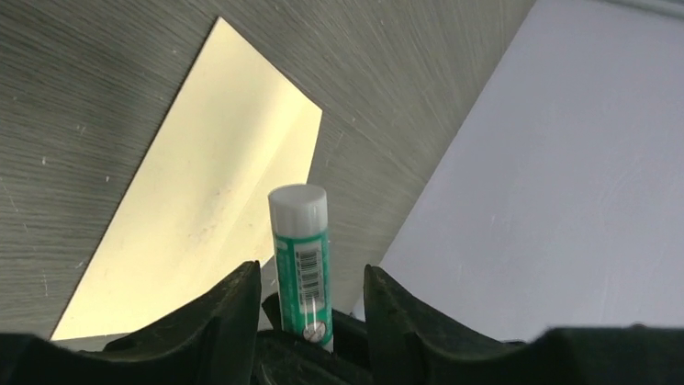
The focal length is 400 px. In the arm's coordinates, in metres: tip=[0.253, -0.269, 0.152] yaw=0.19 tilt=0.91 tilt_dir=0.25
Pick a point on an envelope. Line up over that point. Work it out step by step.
Envelope: at (231, 149)
Spot straight below the gripper: (105, 139)
Offset right in the picture ≈ 0.075 m
Offset up in the picture ≈ -0.049 m
Picture right, in the arm's axes = (cos(yaw), sin(yaw)) = (cos(0.19), sin(0.19)) = (0.982, 0.189)
Picture up, in the arm's axes = (-sin(yaw), cos(yaw)) = (-0.189, 0.982)
Move = offset right · picture right + offset up · picture up = 0.075 · (0.982, 0.189) + (-0.049) · (-0.189, 0.982) = (0.083, -0.034) m
New position = tip + move = (0.253, -0.269) + (0.083, -0.034) = (0.336, -0.303) m
Length of the move = √(0.083² + (-0.034)²) = 0.090 m
Lined up before moving (within 0.02 m)? 0.090 ≥ 0.02, so no
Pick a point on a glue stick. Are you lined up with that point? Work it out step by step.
Glue stick: at (296, 201)
Spot straight below the gripper: (105, 139)
Offset right in the picture ≈ -0.005 m (as if seen from straight overhead; perspective puts the point's pixel right of the landing spot)
Offset up in the picture ≈ 0.039 m (as if seen from straight overhead; perspective puts the point's pixel below the landing spot)
Picture right, in the arm's axes = (cos(yaw), sin(yaw)) = (cos(0.19), sin(0.19)) = (0.982, 0.189)
Picture up, in the arm's axes = (-sin(yaw), cos(yaw)) = (-0.189, 0.982)
Move = offset right · picture right + offset up · picture up = -0.005 · (0.982, 0.189) + 0.039 · (-0.189, 0.982) = (-0.012, 0.037) m
New position = tip + move = (0.253, -0.269) + (-0.012, 0.037) = (0.241, -0.232) m
Length of the move = √((-0.012)² + 0.037²) = 0.039 m
Lined up (within 0.02 m)? 0.039 ≥ 0.02, so no
